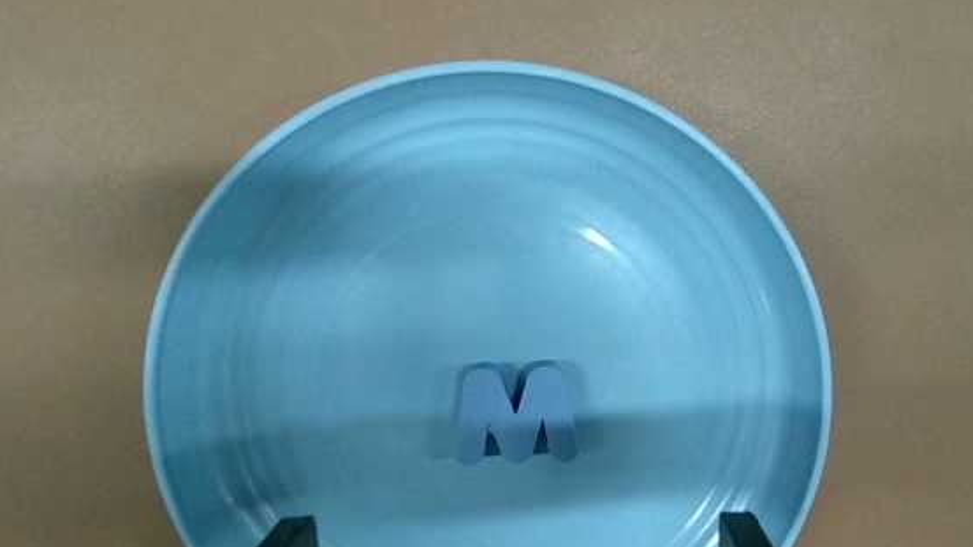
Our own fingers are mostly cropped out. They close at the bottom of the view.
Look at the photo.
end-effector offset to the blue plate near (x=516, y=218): left: 4 millimeters / up: 71 millimeters / forward: 55 millimeters
